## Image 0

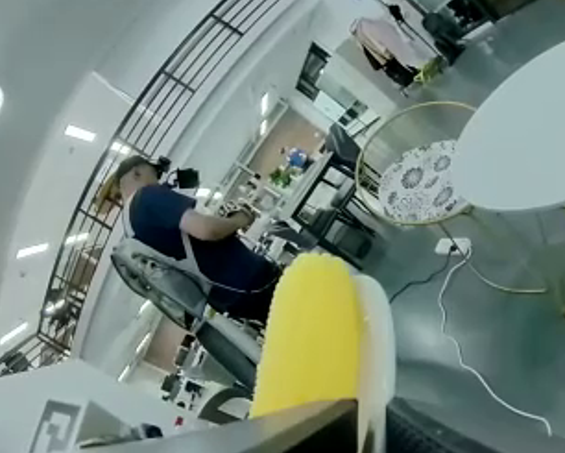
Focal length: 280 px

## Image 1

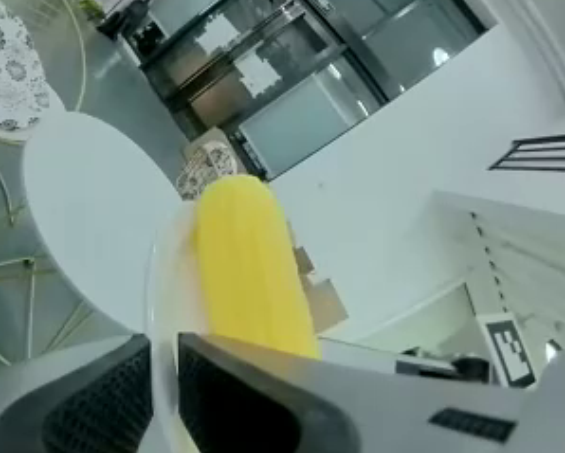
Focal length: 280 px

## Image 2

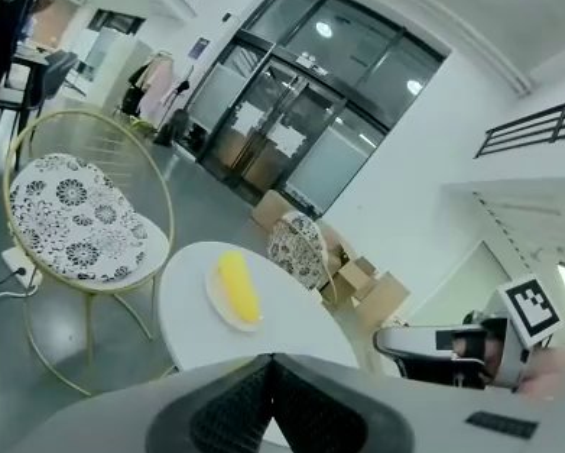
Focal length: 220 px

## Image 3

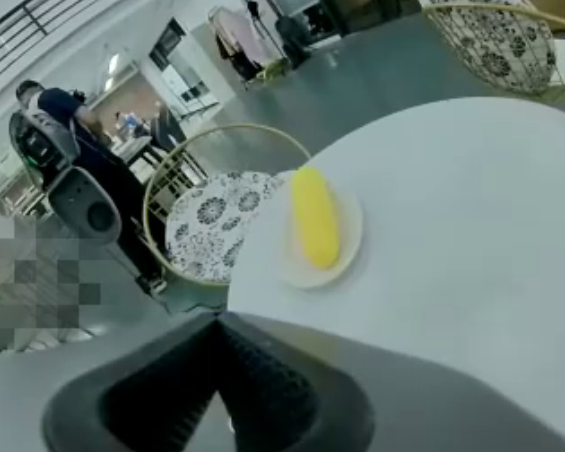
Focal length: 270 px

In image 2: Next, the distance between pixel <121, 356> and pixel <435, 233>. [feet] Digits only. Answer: 13.8
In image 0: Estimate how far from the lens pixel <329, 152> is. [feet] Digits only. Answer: 7.2
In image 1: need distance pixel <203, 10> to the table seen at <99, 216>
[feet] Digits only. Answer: 14.5
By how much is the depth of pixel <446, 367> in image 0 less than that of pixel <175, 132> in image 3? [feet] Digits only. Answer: 3.7
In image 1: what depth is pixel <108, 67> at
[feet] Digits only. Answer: 8.6
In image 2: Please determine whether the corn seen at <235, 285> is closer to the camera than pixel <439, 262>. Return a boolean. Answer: True
